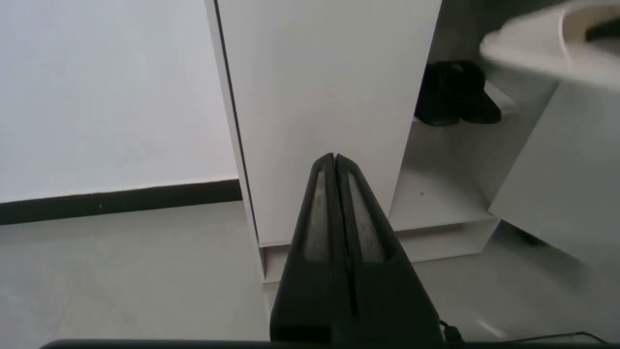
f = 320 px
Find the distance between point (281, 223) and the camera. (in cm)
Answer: Maybe 54.1 cm.
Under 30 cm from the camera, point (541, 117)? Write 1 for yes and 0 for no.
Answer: 0
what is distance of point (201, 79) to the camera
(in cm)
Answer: That's 66.0 cm.
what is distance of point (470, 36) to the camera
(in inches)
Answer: Roughly 26.9 in.
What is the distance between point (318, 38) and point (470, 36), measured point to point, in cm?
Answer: Approximately 50.7 cm.
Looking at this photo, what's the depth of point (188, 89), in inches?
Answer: Roughly 26.4 in.
